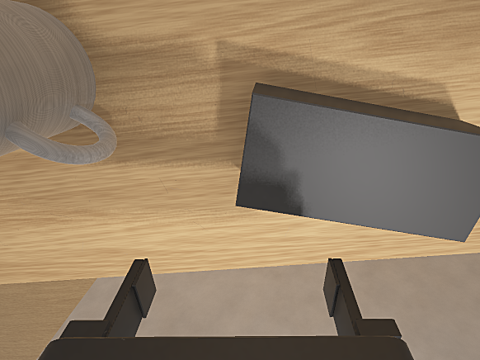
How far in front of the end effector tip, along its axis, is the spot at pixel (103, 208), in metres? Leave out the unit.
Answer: 0.096
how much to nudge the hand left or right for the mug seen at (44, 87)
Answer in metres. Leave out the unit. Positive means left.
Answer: 0.102
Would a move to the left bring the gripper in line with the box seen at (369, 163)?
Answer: no
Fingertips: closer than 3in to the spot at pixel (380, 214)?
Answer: no
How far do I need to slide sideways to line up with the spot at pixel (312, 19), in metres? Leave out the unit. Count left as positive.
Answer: -0.044
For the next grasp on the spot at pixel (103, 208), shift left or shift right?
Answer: left
